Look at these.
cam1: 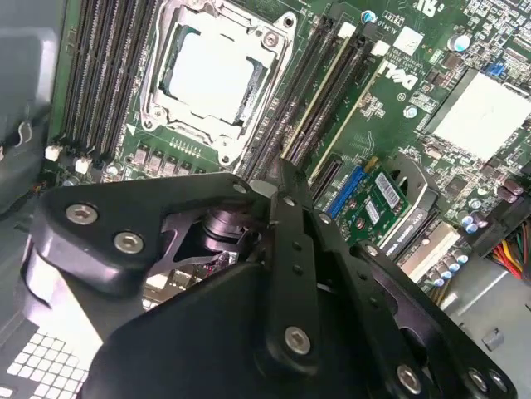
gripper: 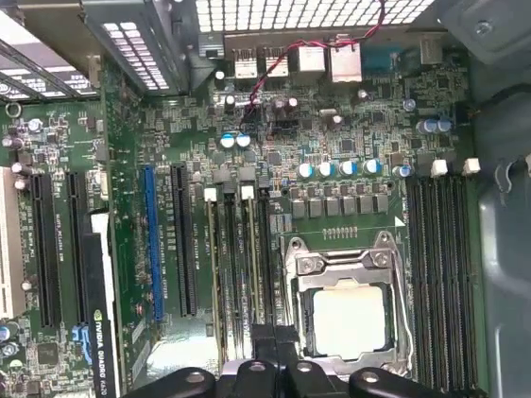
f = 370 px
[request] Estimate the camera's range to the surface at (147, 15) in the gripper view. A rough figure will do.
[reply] The camera sees the surface at (147, 15) in the gripper view at a depth of 0.13 meters.
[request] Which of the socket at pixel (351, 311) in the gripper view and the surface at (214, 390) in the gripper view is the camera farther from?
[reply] From the camera's viewpoint, the farther of the socket at pixel (351, 311) in the gripper view and the surface at (214, 390) in the gripper view is the socket at pixel (351, 311) in the gripper view.
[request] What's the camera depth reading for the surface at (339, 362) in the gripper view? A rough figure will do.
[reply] Relative to the camera, the surface at (339, 362) in the gripper view sits at a depth of 0.23 meters.
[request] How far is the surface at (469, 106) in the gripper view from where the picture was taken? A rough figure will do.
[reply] The surface at (469, 106) in the gripper view lies at roughly 0.24 meters from the camera.
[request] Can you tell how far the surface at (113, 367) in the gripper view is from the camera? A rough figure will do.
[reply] Measured from the camera, the surface at (113, 367) in the gripper view is 0.15 meters away.
